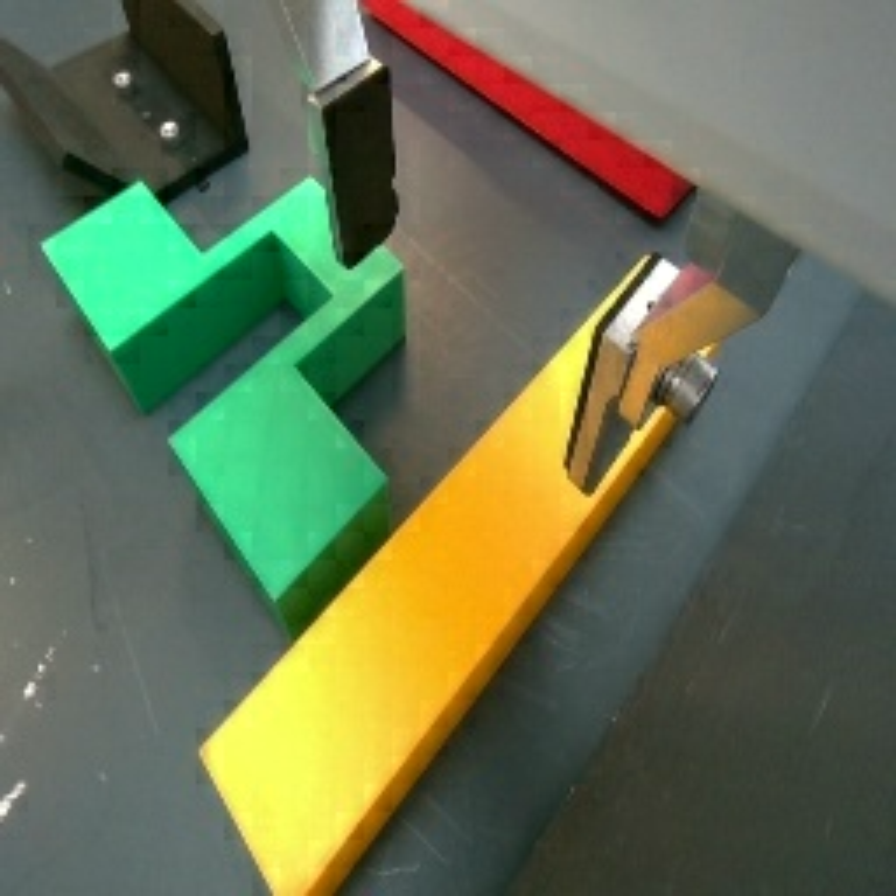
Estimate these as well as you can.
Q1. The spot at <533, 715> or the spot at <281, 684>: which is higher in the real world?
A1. The spot at <281, 684> is higher.

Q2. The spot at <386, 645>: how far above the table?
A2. It's 37 millimeters up.

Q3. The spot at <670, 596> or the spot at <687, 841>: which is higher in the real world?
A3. It's the spot at <687, 841>.

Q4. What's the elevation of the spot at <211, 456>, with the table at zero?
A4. It's 30 millimeters up.

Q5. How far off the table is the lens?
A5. It's 181 millimeters up.

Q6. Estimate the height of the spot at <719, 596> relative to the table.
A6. Its height is 17 millimeters.

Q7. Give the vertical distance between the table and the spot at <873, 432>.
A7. It's 32 millimeters up.

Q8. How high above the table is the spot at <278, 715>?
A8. Its height is 36 millimeters.

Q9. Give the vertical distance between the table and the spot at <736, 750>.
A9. It's 36 millimeters up.

